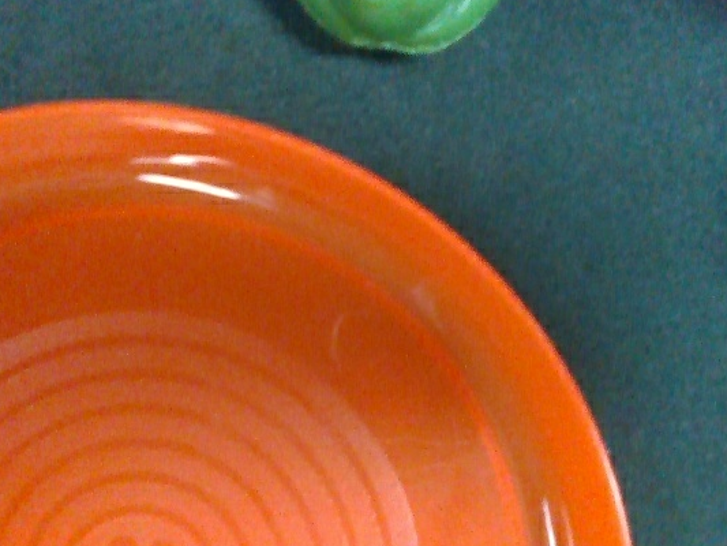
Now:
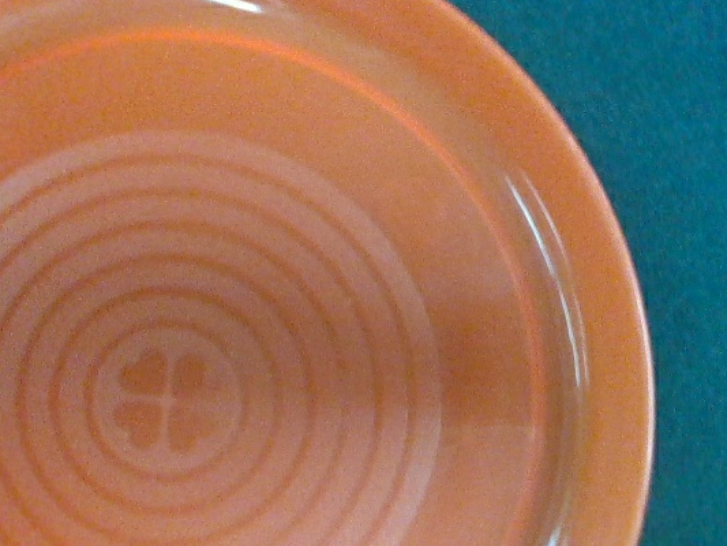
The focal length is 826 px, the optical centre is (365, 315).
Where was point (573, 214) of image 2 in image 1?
[553, 415]
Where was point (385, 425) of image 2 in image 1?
out of view
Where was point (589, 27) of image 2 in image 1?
[572, 209]
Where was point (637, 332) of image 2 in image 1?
[620, 543]
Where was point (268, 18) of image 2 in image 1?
[244, 202]
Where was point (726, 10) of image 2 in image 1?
[712, 191]
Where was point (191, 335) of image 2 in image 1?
[164, 520]
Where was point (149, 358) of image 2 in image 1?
[120, 544]
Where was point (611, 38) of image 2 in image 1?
[594, 220]
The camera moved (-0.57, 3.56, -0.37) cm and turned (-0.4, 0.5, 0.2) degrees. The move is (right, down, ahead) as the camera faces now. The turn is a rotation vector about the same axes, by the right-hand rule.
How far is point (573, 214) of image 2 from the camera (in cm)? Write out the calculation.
Same point in image 1: (553, 415)
Lens distortion: small
With the camera's turn undone = (553, 415) rotated by (0.4, -0.5, -0.2) degrees = (546, 408)
Disparity in y = 408 - 214 = 194 px
Pixels from centre = 408 - 315 = 93 px
Depth = (focal length * move down - pixels from centre * move ahead) / disparity = (826 * 3.56 - 93 * (-0.37)) / 194 = (2940.56 - (-34.41)) / 194 = 2974.97 / 194 = 15.3 cm
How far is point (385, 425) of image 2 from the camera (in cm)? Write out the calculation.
Same point in image 1: out of view, so can't triangulate
Depth by eye ≈ 16.8 cm
